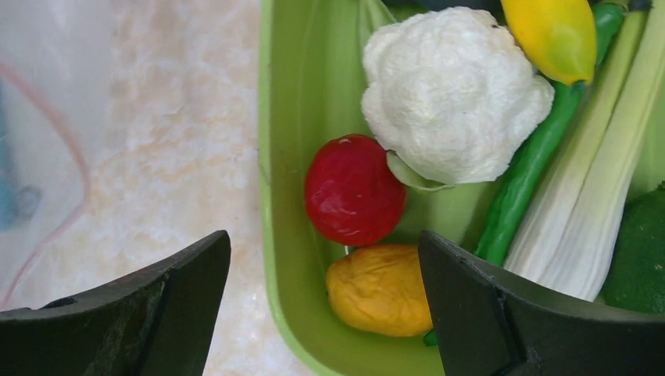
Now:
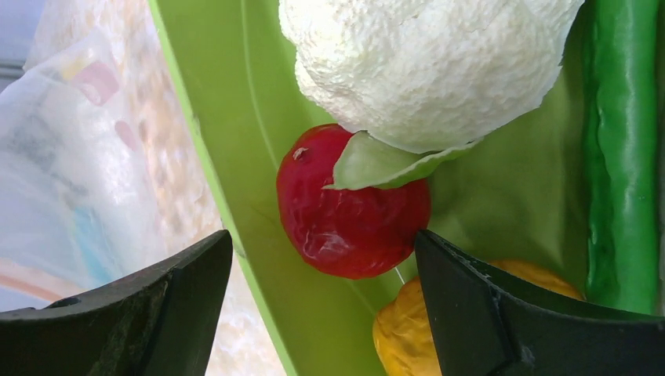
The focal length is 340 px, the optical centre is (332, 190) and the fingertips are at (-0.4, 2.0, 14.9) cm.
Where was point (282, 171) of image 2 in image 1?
[327, 147]
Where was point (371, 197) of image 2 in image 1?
[370, 190]
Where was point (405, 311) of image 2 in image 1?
[360, 268]
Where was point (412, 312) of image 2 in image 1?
[367, 270]
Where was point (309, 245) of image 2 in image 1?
[318, 201]
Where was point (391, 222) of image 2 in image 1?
[374, 212]
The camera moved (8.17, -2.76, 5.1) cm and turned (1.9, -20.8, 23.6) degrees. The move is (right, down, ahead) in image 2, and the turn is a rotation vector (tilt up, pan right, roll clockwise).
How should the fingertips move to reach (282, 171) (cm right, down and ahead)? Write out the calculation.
In image 1: (327, 147)
Lens distortion: small
With the camera's turn undone = (327, 147) rotated by (-1.9, 20.8, -23.6) degrees = (436, 136)
Disparity in x = 436 − 282 = 154 px
Pixels from centre = 436 − 332 = 104 px
Depth = (focal length × move right − pixels from centre × move ahead) ÷ disparity = (340 × 8.17 − 104 × 5.1) ÷ 154 = (2777.8 − 530.4) ÷ 154 = 2247.4 ÷ 154 = 14.6 cm
Right of the camera = (x − centre x) × depth ÷ focal length = (282 − 332) × 14.6 ÷ 340 = -2.1 cm
Down from the camera = (y − centre y) × depth ÷ focal length = (171 − 190) × 14.6 ÷ 340 = -0.8 cm
From the fingertips = (right, down, depth) − fingertips = (-2.1, -0.8, 14.6) − (-0.4, 2.0, 14.9) = (-1.7, -2.8, -0.3) cm
Would closing now pinch that exact spot? no
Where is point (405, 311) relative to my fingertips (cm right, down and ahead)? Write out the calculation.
In image 1: (360, 268)
Lens distortion: small
With the camera's turn undone = (360, 268) rotated by (-1.9, 20.8, -23.6) degrees = (528, 242)
Disparity in x = 528 − 405 = 123 px
Pixels from centre = 528 − 332 = 196 px
Depth = (focal length × move right − pixels from centre × move ahead) ÷ disparity = (340 × 8.17 − 196 × 5.1) ÷ 123 = (2777.8 − 999.6) ÷ 123 = 1778.2 ÷ 123 = 14.5 cm
Right of the camera = (x − centre x) × depth ÷ focal length = (405 − 332) × 14.5 ÷ 340 = 3.1 cm
Down from the camera = (y − centre y) × depth ÷ focal length = (311 − 190) × 14.5 ÷ 340 = 5.2 cm
From the fingertips = (right, down, depth) − fingertips = (3.1, 5.2, 14.5) − (-0.4, 2.0, 14.9) = (3.5, 3.2, -0.4) cm
Would closing now pinch that exact spot? maybe
